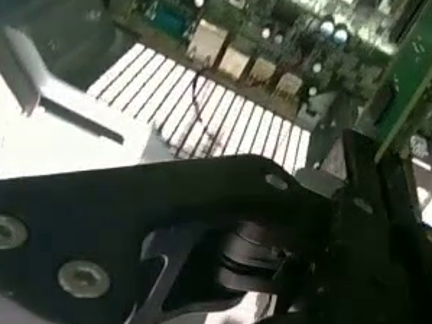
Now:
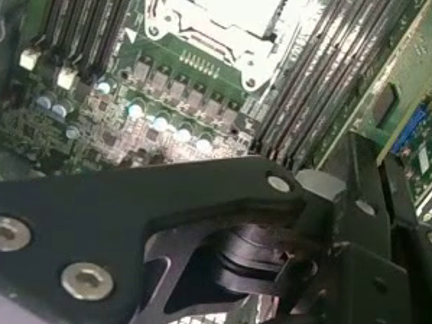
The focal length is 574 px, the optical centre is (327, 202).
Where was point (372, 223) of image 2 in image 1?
on the gripper
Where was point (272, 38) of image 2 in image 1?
out of view
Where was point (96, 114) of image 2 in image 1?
out of view
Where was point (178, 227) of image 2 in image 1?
on the gripper
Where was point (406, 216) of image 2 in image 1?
on the gripper
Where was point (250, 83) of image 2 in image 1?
out of view
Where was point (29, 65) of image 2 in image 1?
out of view
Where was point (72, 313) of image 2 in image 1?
on the gripper
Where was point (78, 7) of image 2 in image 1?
out of view
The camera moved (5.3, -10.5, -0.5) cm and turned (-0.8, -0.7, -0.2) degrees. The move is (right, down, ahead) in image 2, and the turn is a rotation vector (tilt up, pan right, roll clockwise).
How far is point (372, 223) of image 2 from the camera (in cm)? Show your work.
Match in image 1: it moves with the camera, so can't triangulate
Estimated depth ≈ 11.9 cm
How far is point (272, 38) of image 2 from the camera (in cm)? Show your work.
Match in image 1: out of view, so can't triangulate
Estimated depth ≈ 28.9 cm
